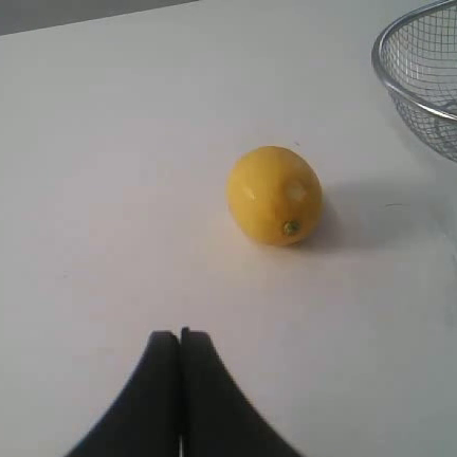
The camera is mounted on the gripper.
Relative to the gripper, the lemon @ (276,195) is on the right.
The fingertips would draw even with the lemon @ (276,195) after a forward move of 17cm.
